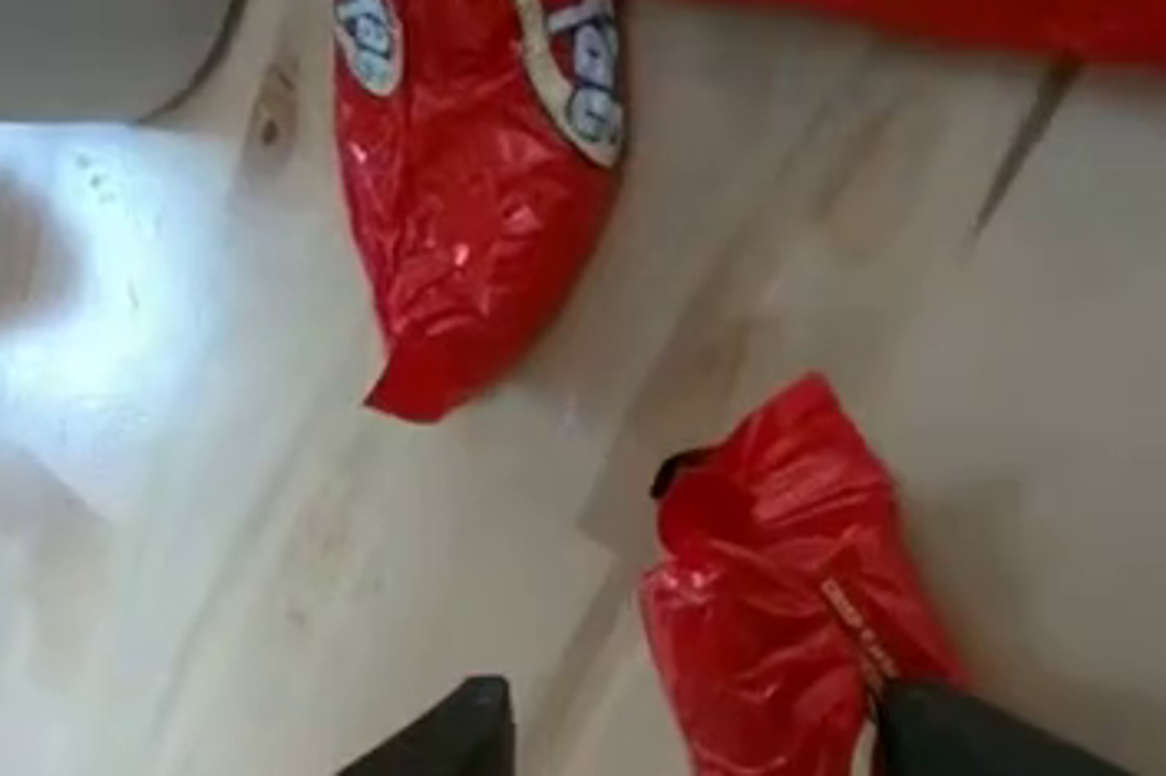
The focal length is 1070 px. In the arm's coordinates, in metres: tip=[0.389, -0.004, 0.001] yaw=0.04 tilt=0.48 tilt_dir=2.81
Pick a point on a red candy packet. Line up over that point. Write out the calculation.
Red candy packet: pixel (817, 771)
Where the gripper would land: (709, 721)
Gap right in the image ≈ 0.012 m
Gap up in the image ≈ -0.002 m
Image right, in the arm's axes = (cos(yaw), sin(yaw)) = (cos(0.04), sin(0.04)) = (0.999, 0.040)
Image up, in the arm's axes = (-sin(yaw), cos(yaw)) = (-0.040, 0.999)
Move = gap right × image right + gap up × image up = 0.012 × (0.999, 0.040) + (-0.002) × (-0.040, 0.999) = (0.012, -0.002) m
Goal = tip + move = (0.389, -0.004) + (0.012, -0.002) = (0.401, -0.006) m
Length of the move = √(0.012² + (-0.002)²) = 0.012 m
Lined up before the move (within 0.02 m)? 0.012 < 0.02, so yes
